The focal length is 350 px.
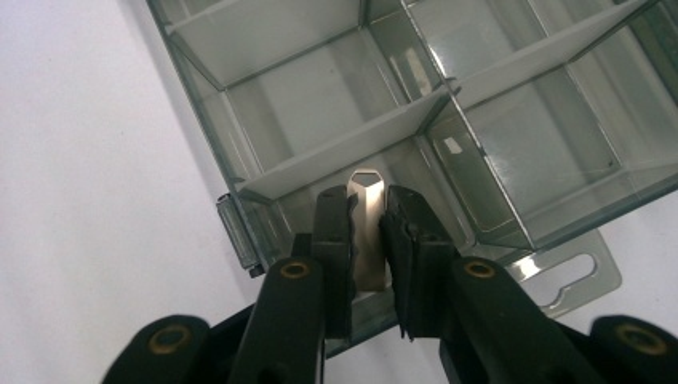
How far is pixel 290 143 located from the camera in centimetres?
13.3

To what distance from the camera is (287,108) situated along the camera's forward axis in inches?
5.30

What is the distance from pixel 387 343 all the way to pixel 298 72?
4.23 inches

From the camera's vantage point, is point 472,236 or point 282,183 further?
point 472,236

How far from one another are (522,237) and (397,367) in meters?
0.068

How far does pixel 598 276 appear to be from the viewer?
0.093 metres

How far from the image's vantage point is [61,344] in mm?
128

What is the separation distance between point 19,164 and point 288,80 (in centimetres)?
11.1

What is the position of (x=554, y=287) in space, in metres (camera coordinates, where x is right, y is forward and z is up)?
(0.079, 0.127, -0.035)

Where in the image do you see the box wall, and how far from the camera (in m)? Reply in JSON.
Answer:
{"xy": [242, 160], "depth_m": 0.133}

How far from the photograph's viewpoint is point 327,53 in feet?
0.446

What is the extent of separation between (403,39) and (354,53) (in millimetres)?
20

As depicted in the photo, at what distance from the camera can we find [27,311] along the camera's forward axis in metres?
0.130

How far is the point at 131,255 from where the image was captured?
0.131 metres

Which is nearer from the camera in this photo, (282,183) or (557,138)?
(282,183)

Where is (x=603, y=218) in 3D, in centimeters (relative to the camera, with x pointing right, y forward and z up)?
(6.7, 8.7, -0.7)

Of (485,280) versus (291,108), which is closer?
(485,280)

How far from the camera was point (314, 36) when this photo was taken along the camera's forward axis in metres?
0.128
